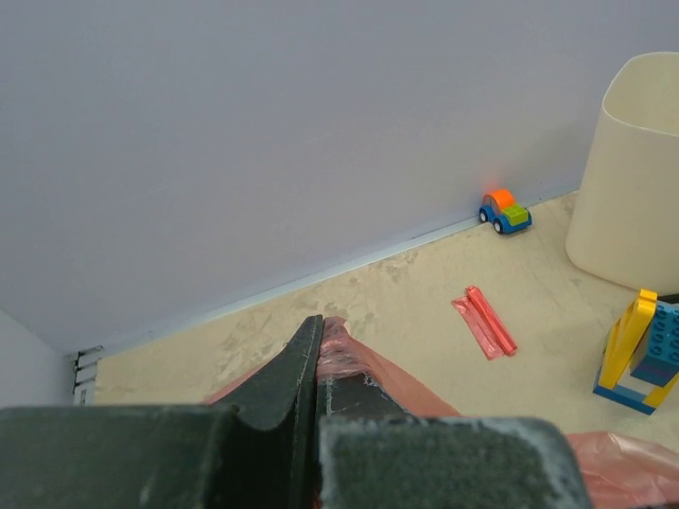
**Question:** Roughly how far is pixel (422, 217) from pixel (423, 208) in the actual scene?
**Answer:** 0.9 inches

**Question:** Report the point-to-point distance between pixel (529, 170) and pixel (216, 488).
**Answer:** 32.5 inches

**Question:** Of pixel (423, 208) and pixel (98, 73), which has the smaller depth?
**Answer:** Pixel (98, 73)

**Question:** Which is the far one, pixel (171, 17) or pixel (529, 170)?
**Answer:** Pixel (529, 170)

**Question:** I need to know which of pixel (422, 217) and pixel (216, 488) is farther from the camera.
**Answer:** Pixel (422, 217)

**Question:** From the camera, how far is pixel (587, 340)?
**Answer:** 22.7 inches

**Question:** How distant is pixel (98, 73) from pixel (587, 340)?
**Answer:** 27.7 inches

